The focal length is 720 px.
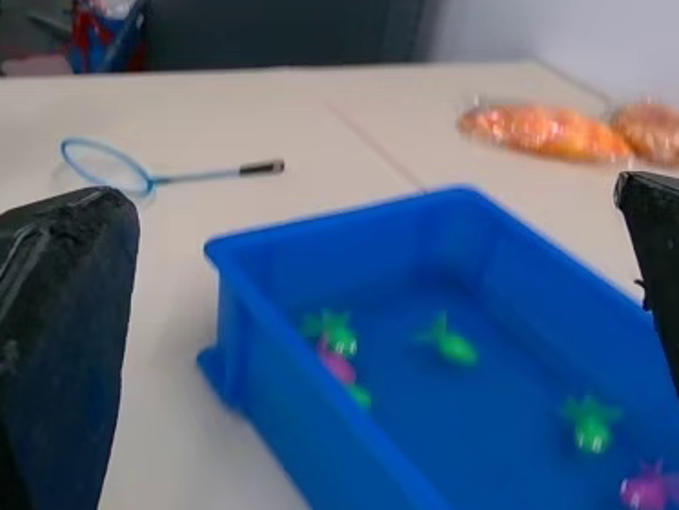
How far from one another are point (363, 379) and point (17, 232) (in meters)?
0.31

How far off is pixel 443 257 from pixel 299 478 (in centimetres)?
17.3

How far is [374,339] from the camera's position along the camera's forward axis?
400 millimetres

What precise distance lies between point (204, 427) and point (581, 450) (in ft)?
0.59

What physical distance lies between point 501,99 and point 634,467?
20.35 inches

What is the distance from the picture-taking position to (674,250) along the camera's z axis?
8.5 cm

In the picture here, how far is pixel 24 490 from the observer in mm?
64

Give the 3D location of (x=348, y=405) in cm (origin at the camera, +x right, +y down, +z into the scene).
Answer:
(0.3, 5.8, 28.6)

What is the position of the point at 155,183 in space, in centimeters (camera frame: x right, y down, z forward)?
(-13.7, -5.4, 53.0)

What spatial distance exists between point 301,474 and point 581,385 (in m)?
0.16

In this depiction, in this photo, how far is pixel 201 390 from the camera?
14.57 inches

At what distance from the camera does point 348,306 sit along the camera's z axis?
1.342 ft

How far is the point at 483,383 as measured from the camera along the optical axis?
1.252 feet

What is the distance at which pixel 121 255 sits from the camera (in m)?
0.09

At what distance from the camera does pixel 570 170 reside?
660 millimetres

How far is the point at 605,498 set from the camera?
33.0cm

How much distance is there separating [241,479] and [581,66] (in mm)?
768

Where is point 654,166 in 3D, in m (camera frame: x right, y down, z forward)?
(0.326, -0.092, 0.731)
